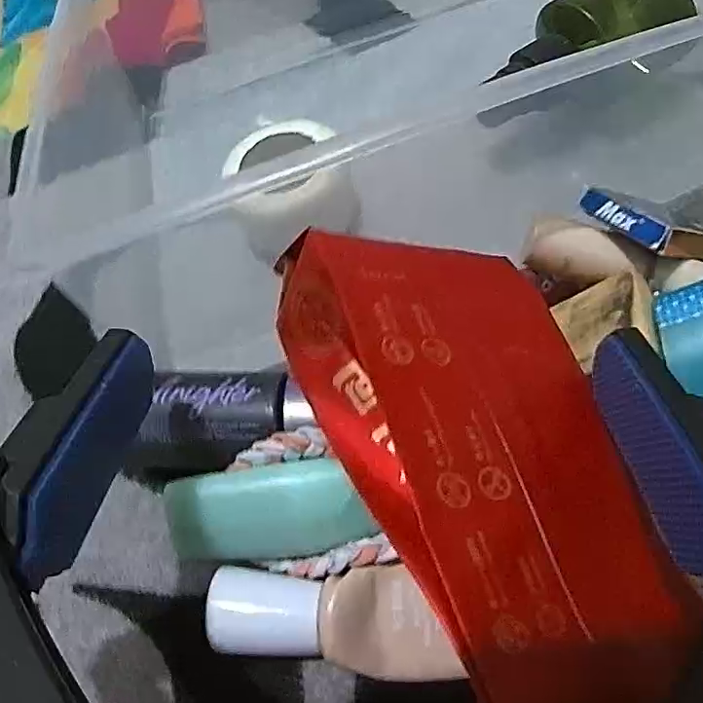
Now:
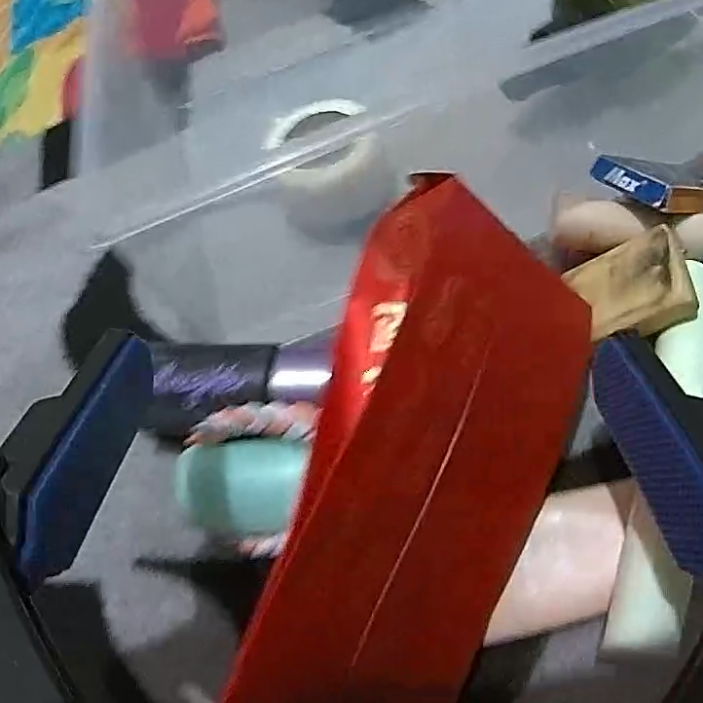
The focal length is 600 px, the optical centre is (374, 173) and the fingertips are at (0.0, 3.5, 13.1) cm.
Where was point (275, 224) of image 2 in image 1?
[235, 250]
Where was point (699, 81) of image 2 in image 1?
[691, 113]
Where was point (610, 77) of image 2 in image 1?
[596, 105]
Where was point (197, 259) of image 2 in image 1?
[152, 284]
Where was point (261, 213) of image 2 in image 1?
[223, 238]
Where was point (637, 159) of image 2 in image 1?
[629, 194]
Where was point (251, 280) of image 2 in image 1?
[202, 312]
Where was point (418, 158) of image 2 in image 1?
[385, 187]
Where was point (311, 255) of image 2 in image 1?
[267, 286]
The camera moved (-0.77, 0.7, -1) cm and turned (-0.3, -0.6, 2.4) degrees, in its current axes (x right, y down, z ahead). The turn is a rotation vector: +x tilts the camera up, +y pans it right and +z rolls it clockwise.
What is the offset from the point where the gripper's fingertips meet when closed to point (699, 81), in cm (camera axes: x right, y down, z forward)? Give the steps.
Same point in image 1: (691, 113)
Lens distortion: too large to triangulate
Depth ~ 16.2 cm
Right of the camera ~ 9.9 cm
Down from the camera ~ -2.8 cm
Offset = (right, down, depth) - fingertips = (9.9, -2.8, 16.2) - (0.0, 3.5, 13.1) = (9.9, -6.3, 3.1) cm
Between the fingers? no
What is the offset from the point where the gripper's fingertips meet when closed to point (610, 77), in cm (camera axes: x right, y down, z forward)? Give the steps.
Same point in image 1: (596, 105)
Lens distortion: too large to triangulate
Depth ~ 14.5 cm
Right of the camera ~ 6.1 cm
Down from the camera ~ -2.5 cm
Offset = (right, down, depth) - fingertips = (6.1, -2.5, 14.5) - (0.0, 3.5, 13.1) = (6.1, -6.0, 1.4) cm
Between the fingers? no
